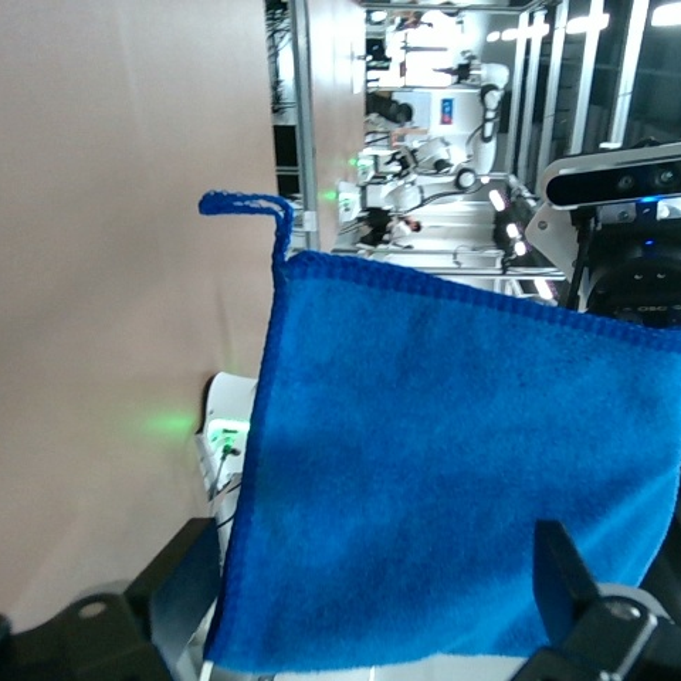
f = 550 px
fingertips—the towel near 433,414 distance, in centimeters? 4.6
